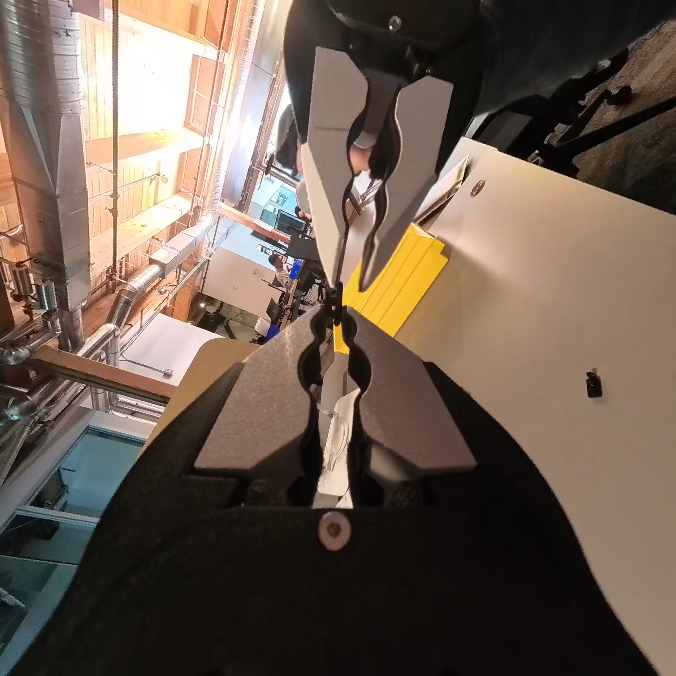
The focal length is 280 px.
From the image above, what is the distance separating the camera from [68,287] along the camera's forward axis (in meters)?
2.56

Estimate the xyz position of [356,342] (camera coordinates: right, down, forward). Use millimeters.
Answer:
(7, 2, 107)

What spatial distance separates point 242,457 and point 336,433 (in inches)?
25.31

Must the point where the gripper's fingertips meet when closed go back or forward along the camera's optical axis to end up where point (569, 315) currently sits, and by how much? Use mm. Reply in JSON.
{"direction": "forward", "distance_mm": 132}

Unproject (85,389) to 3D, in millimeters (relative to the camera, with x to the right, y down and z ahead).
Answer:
(-3406, 701, 3829)

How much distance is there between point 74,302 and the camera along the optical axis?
8.929 ft

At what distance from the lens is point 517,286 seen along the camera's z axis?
1.180 ft

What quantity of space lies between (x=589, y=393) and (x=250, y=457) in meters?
0.29

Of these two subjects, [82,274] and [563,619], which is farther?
[82,274]

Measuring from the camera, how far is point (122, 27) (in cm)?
265.6

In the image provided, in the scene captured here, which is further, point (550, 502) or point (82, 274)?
point (82, 274)

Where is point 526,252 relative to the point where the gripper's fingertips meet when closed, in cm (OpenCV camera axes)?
(24.3, -9.5, 21.4)

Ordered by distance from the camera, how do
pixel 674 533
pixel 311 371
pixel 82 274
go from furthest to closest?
1. pixel 82 274
2. pixel 674 533
3. pixel 311 371

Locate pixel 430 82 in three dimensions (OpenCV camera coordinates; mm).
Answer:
(42, -117, 130)

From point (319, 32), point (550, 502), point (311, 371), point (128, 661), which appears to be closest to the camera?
point (128, 661)

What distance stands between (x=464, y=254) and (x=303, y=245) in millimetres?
2268

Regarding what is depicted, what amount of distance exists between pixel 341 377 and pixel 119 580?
0.79 metres

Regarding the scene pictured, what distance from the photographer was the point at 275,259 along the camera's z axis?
485.4 centimetres

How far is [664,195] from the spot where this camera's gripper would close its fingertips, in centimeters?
134.1

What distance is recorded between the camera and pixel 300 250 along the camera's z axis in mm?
2519

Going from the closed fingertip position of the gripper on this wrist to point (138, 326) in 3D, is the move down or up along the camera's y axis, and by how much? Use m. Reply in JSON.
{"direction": "up", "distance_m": 0.185}

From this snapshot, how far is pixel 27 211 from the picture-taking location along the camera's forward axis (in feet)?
6.97

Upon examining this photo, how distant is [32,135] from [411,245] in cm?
264.7

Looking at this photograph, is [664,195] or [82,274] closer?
[664,195]

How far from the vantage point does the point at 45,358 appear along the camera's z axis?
8.476 ft

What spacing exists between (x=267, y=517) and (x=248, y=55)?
621.1 centimetres

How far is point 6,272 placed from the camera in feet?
7.66
